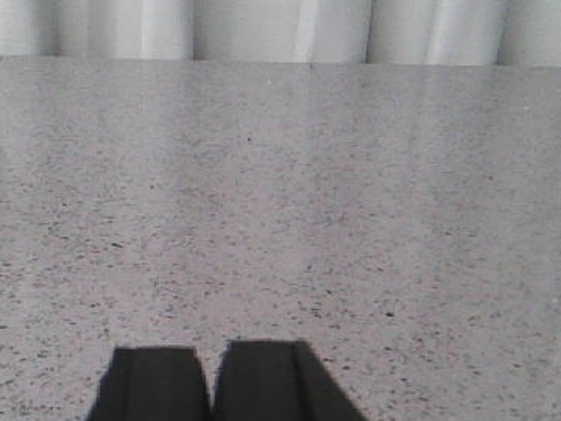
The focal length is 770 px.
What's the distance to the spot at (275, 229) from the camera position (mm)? 382 millimeters
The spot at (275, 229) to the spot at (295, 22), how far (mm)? 376 millimeters
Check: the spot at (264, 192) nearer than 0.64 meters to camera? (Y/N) Y
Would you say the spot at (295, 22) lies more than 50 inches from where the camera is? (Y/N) N
